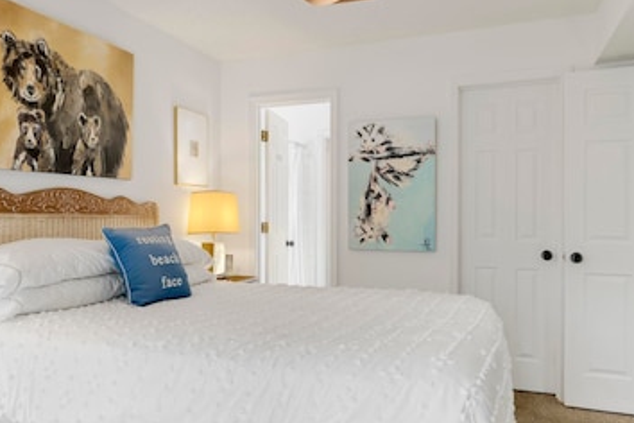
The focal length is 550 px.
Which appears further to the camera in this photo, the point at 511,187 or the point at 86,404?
the point at 511,187

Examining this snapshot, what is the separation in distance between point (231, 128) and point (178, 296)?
7.65 ft

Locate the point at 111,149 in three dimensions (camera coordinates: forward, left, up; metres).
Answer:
(3.25, 1.24, 0.37)

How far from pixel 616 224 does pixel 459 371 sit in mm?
2751

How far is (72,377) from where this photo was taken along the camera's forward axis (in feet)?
5.42

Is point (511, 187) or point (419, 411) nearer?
point (419, 411)

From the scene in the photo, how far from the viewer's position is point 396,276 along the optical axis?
4.18m

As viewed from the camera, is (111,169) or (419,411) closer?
(419,411)

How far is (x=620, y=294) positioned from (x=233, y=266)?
2.77 meters

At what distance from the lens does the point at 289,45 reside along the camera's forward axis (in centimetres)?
428

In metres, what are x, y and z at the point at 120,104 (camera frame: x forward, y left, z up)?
(3.34, 1.21, 0.65)

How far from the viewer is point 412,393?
4.34 ft

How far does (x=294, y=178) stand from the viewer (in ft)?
19.2

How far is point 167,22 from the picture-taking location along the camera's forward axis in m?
3.73

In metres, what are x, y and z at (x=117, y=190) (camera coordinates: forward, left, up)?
(3.36, 1.25, 0.13)

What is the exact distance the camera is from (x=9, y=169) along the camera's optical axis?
257 centimetres

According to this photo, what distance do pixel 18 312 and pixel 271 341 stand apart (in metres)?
1.06

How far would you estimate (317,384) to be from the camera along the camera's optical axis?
140 cm

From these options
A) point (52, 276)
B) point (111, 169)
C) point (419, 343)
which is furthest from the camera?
point (111, 169)

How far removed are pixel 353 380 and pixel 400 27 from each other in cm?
311

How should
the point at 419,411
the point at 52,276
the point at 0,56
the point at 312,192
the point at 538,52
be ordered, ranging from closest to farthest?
the point at 419,411 → the point at 52,276 → the point at 0,56 → the point at 538,52 → the point at 312,192

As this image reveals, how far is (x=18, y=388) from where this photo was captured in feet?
5.64

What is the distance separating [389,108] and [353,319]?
2527 mm
